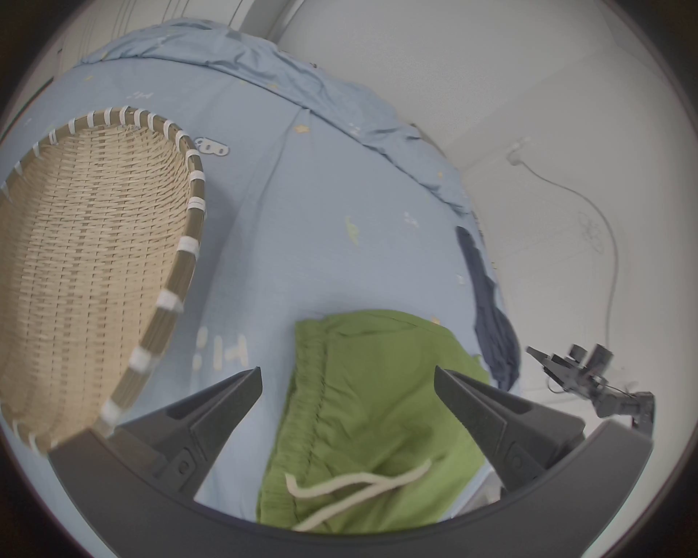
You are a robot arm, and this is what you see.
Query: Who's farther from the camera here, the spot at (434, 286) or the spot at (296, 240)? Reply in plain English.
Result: Farther: the spot at (434, 286)
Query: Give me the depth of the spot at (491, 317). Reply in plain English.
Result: Roughly 20.5 inches from the viewpoint.
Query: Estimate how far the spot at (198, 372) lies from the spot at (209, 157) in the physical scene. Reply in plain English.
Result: Approximately 9.5 inches.
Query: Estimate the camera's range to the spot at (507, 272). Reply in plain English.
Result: Around 31.1 inches.
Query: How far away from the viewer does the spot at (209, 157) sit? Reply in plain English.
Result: About 7.0 inches.
